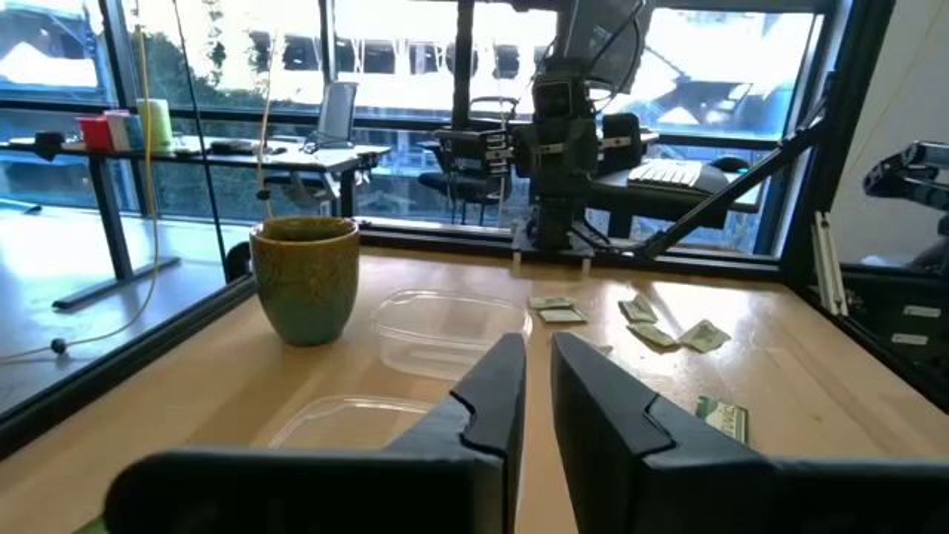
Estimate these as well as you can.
From the image, the width of the mug at pixel <304, 246> is estimated at 89 mm.
The object referred to as the mug at pixel <304, 246> is roughly 132 mm long.
In this image, the depth of the green packet at pixel <727, 416> is roughly 400 mm.
The mug at pixel <304, 246> and the green packet at pixel <727, 416> sit about 391 mm from each other.
From the viewpoint of this photo, the mug at pixel <304, 246> is 425 mm away.
